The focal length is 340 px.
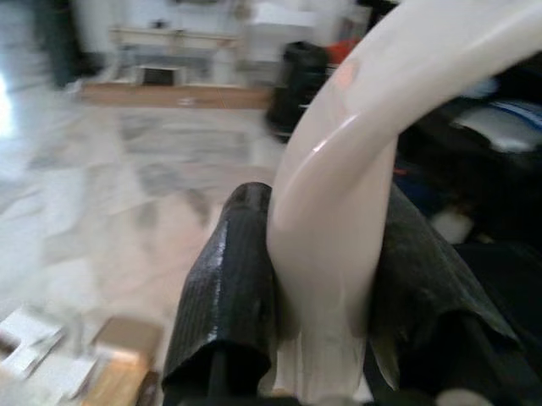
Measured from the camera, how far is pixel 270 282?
5.8cm

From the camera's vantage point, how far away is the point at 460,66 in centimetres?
6.7

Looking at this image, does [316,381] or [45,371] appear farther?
[45,371]

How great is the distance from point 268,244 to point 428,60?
48 mm

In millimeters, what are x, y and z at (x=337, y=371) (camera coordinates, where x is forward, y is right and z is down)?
(73, 14, 38)

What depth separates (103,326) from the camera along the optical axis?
75.3 centimetres

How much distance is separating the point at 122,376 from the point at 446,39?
0.825 m

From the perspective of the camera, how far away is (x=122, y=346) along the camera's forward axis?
28.26 inches

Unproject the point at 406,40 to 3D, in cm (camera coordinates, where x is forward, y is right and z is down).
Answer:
(6.9, 2.7, -3.1)

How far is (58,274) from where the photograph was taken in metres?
0.878

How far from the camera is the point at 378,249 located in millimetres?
62

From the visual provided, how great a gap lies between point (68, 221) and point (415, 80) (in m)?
1.157

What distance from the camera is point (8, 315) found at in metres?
0.786

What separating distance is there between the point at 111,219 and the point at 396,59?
1.121 metres

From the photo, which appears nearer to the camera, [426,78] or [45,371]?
[426,78]

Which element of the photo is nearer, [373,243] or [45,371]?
[373,243]

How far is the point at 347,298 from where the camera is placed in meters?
0.065

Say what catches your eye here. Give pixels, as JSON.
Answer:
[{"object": "cream plastic dustpan handle", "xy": [356, 168]}]
